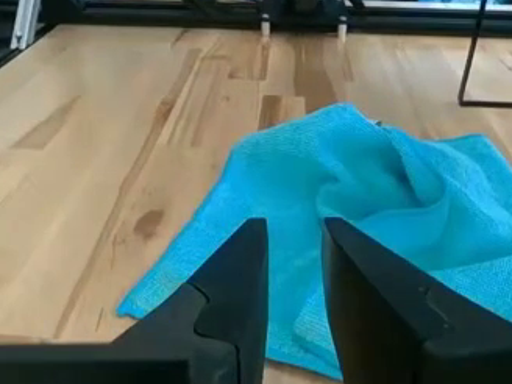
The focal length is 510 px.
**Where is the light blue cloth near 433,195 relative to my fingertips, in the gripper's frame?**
right by 100 mm / down by 79 mm / forward by 186 mm

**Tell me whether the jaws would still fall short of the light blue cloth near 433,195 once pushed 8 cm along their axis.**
yes

